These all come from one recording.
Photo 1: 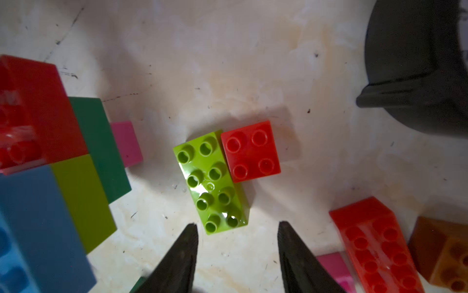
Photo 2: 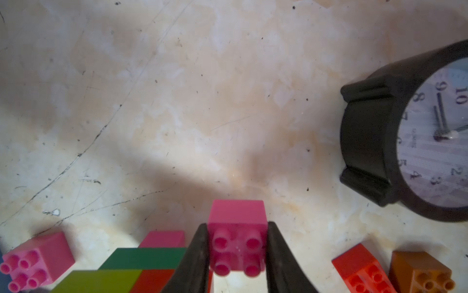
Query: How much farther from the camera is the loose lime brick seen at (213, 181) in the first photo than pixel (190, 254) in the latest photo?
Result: 1.7 inches
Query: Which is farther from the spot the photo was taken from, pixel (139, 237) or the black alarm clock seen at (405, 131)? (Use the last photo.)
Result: pixel (139, 237)
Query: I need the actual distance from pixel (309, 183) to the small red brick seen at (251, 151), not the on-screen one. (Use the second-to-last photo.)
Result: 2.1 inches
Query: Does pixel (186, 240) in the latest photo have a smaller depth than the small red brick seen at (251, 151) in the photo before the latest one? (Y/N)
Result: N
